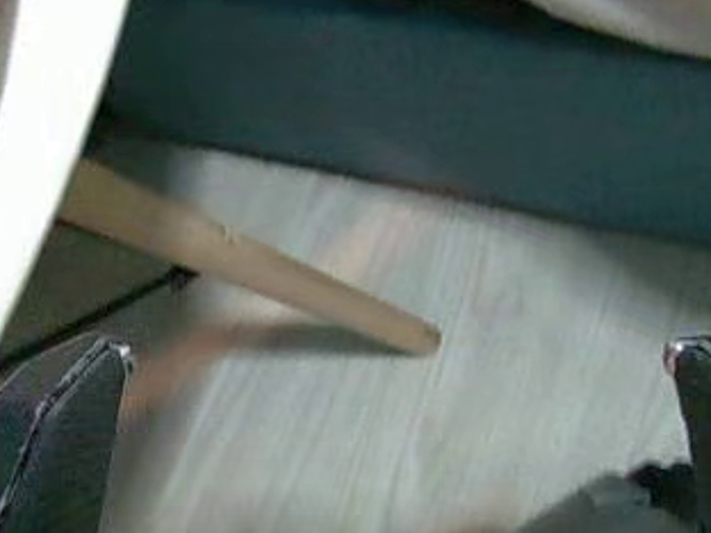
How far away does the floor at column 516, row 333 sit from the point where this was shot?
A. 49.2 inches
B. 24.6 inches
B.
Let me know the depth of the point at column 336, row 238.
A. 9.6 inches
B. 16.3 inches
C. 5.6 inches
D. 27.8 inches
D.
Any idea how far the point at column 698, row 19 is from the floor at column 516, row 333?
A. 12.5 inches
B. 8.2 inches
A.
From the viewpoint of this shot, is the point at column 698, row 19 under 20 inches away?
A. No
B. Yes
B.
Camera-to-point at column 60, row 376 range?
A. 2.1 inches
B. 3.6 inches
B.
